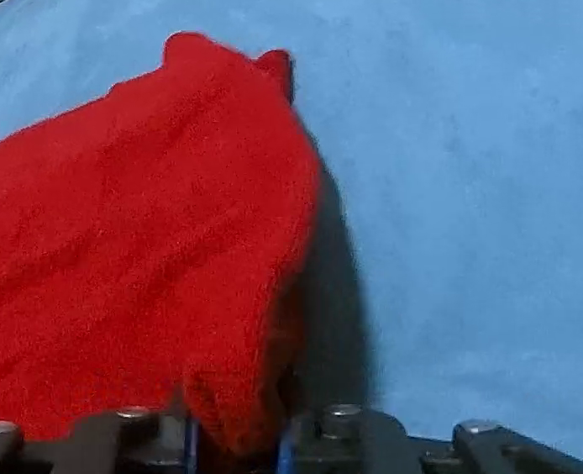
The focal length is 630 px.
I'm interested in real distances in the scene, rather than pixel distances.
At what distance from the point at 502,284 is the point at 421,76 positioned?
3.93 inches

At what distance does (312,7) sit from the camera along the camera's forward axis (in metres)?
0.297

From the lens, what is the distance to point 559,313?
11.9 centimetres

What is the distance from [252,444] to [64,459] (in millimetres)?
48

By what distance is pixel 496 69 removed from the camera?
193mm

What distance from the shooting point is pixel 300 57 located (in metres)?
0.261

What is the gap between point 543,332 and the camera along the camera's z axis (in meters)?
0.118

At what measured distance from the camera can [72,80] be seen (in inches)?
15.39

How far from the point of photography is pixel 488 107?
0.180 m

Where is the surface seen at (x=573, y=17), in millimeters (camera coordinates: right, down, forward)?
(100, -77, 196)

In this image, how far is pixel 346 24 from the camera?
0.265 meters

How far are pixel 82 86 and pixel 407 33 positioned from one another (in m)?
0.221

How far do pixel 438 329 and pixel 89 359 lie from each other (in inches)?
3.52

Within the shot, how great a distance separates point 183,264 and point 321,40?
0.139 metres

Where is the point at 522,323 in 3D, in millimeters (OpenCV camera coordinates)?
(48, 17, 122)

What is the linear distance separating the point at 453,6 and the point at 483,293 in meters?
0.150

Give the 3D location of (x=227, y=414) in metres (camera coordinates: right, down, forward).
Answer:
(-0.013, 0.036, 0.123)

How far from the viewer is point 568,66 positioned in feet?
0.581
